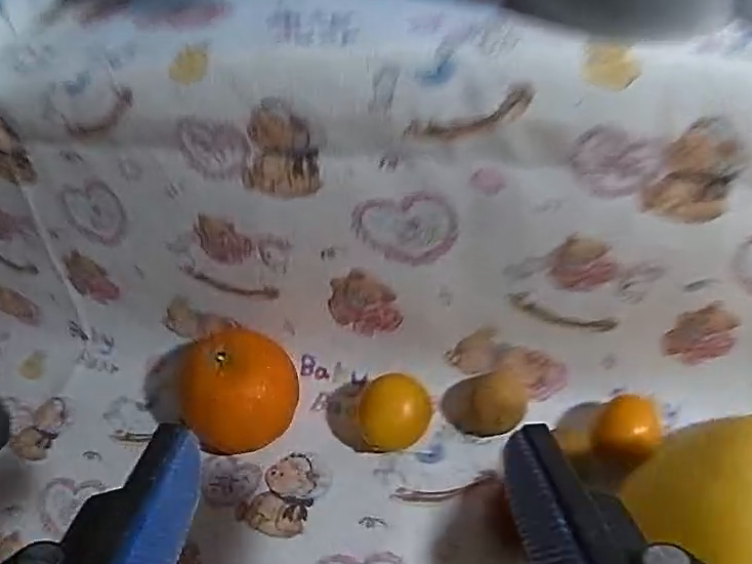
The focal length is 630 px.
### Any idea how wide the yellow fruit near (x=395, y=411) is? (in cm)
2.8 cm

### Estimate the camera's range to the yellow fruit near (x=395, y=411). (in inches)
9.2 in

